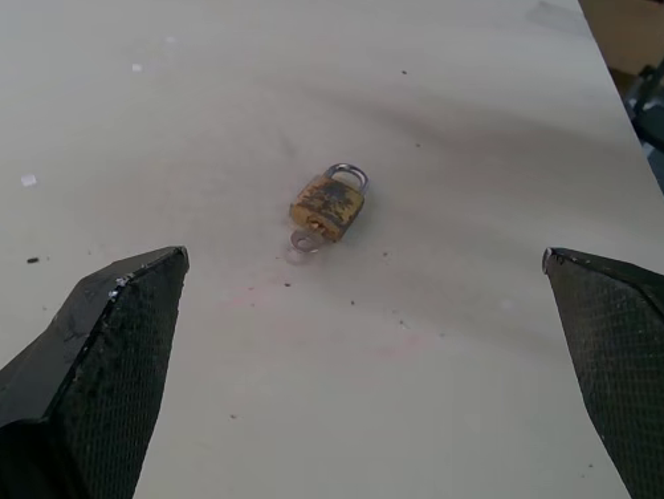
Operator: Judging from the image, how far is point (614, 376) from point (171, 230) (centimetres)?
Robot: around 15.0 centimetres
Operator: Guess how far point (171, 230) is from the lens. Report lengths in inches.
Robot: around 7.5 inches
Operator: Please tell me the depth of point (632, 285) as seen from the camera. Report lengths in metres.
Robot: around 0.078 metres
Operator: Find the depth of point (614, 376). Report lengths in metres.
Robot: around 0.082 metres
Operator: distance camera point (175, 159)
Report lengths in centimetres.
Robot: around 21.6 centimetres
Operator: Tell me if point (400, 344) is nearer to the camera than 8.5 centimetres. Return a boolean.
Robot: false
